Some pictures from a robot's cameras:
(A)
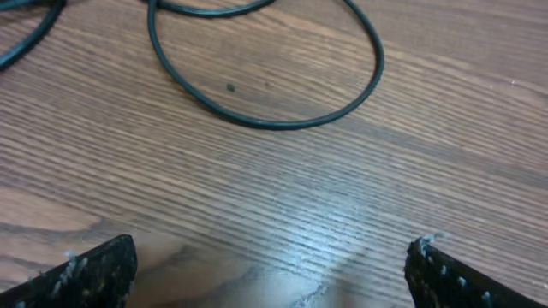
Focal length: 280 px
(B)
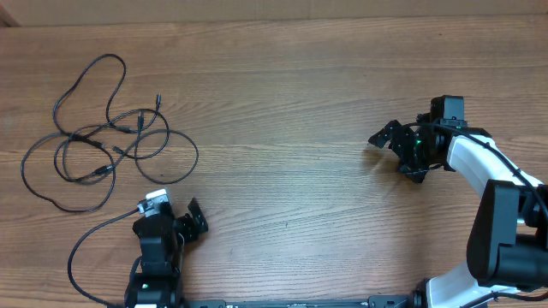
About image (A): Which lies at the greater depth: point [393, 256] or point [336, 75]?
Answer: point [336, 75]
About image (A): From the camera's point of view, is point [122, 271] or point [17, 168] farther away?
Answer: point [17, 168]
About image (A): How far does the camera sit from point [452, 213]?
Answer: about 0.141m
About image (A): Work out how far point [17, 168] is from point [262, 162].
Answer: about 0.111m
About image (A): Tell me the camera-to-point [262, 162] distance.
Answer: about 0.140m
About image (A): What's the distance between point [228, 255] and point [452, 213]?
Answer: about 0.114m
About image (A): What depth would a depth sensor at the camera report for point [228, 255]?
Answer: about 0.119m
